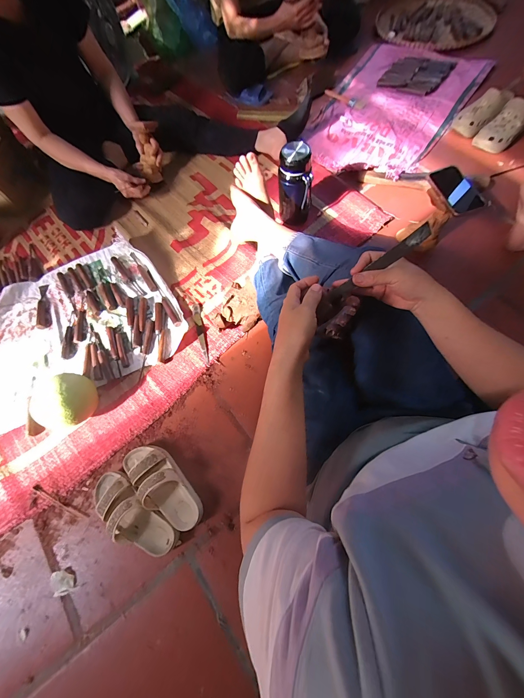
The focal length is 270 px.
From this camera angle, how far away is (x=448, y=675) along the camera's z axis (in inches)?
3.98

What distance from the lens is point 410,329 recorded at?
470 mm

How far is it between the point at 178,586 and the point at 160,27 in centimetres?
201.4

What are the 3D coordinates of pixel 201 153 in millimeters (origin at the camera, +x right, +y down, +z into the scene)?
(-233, -748, 1014)

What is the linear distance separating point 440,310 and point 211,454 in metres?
0.566

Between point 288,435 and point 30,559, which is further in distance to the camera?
point 30,559

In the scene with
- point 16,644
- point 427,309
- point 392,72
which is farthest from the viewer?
point 392,72

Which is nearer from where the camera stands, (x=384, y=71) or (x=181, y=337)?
(x=181, y=337)

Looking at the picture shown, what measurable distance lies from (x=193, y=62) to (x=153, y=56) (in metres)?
0.272

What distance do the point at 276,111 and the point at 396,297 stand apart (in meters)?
1.075

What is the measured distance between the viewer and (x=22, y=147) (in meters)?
0.951

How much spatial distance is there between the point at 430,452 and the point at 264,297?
1.517ft

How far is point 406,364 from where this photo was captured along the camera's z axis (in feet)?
1.520

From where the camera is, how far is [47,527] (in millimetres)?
629

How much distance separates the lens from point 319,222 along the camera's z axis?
0.874 metres

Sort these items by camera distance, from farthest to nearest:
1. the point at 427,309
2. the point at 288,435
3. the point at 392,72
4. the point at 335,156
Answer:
the point at 392,72 → the point at 335,156 → the point at 427,309 → the point at 288,435

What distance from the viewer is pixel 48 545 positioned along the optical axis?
61.8cm

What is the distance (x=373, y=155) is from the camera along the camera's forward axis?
920 mm

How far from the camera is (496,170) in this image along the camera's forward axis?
2.868ft

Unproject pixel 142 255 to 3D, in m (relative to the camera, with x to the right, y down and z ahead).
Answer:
(-0.375, -0.293, 0.830)

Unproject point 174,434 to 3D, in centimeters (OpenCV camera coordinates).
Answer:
(-22.5, 21.9, 67.9)

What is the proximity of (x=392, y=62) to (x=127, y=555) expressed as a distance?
1852mm

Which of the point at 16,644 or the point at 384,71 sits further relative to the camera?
the point at 384,71
